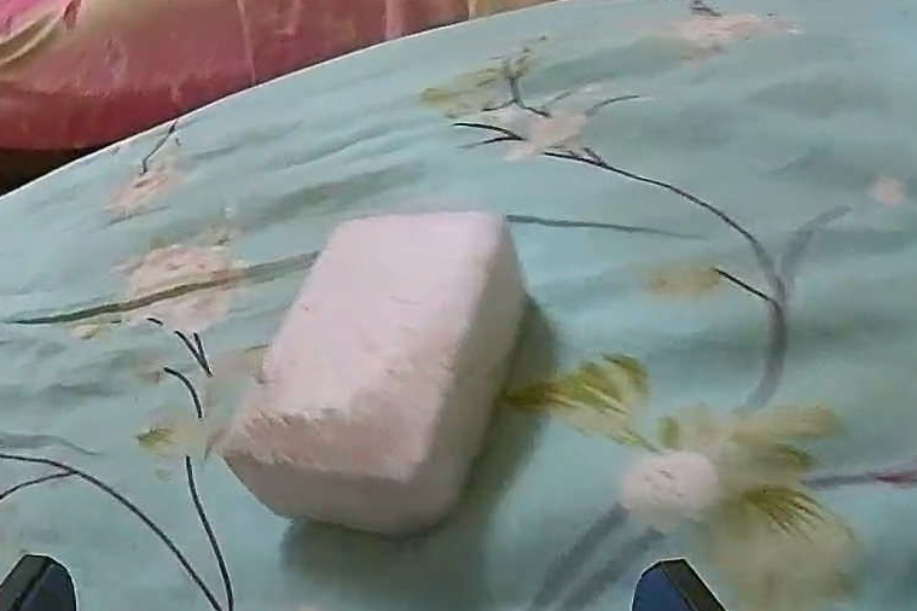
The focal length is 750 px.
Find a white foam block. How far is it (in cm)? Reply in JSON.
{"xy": [369, 407], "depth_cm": 14.1}
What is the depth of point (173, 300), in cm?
24.1
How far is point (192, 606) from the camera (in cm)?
15.9
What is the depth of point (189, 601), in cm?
16.0
